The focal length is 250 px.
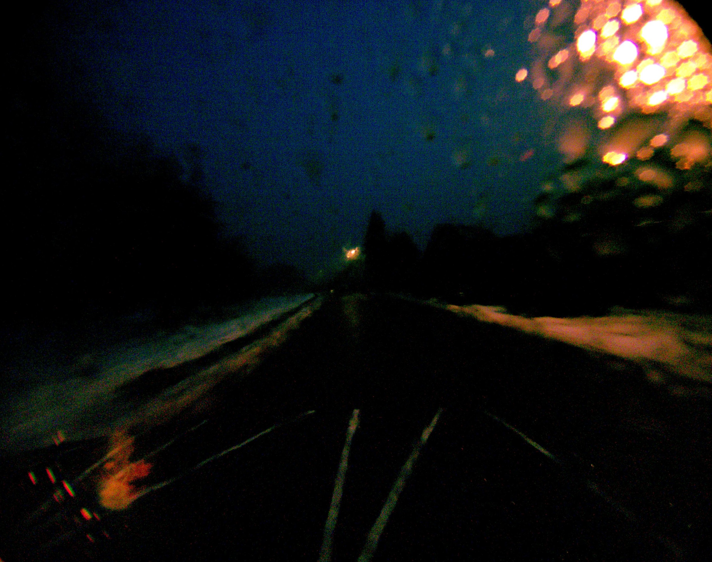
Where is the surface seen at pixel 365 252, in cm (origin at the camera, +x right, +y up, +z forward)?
(161, 617, 5006)

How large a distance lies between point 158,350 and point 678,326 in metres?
15.6

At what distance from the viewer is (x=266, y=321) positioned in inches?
399

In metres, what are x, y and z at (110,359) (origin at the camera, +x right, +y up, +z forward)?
(-6.52, -1.99, 6.60)

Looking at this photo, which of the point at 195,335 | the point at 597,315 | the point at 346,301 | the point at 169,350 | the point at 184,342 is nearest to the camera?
the point at 169,350

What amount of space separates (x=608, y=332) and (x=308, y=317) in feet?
35.1

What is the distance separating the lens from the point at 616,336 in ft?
22.3

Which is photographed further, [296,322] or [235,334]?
[296,322]

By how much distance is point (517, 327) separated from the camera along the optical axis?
7.99 metres

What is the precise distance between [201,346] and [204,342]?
0.96 ft

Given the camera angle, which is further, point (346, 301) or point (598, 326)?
point (346, 301)

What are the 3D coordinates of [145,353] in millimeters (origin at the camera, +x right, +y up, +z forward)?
(-5611, -1831, 6611)

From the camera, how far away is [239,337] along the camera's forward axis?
7.69 m

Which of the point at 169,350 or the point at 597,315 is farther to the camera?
the point at 597,315

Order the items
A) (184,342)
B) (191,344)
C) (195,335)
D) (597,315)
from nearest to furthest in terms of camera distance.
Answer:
1. (191,344)
2. (184,342)
3. (195,335)
4. (597,315)

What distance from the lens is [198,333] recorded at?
890 centimetres

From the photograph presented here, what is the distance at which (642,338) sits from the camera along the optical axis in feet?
21.3

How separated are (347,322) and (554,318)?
28.0 ft

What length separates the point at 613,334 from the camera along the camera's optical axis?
22.6 ft

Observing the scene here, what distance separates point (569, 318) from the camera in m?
10.3

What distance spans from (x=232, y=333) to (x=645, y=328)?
13.4m

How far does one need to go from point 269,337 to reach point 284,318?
391 centimetres

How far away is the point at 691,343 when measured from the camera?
6.05 meters
